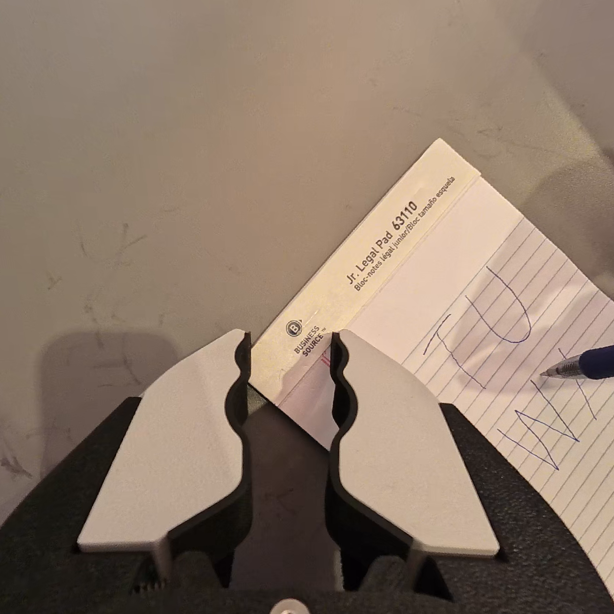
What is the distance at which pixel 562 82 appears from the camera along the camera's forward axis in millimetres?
187

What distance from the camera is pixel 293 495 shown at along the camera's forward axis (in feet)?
0.449

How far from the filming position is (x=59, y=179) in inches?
5.79

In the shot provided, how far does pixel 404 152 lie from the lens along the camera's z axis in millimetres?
170

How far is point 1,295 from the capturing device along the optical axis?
0.445 ft

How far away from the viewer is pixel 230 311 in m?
0.147

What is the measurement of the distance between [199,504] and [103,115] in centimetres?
15.2

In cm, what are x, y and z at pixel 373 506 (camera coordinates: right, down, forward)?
(1.2, 3.7, 6.5)

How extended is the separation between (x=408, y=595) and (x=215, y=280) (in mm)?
122

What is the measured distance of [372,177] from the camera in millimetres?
166

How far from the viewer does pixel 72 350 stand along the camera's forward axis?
5.34 inches

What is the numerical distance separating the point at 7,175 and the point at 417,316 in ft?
0.538

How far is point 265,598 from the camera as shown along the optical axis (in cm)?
4.6

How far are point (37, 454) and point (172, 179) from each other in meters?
0.114

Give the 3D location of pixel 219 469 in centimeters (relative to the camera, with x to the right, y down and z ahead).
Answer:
(-1.7, 3.3, 7.1)

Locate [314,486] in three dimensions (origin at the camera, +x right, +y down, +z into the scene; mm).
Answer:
(3, 70, 139)
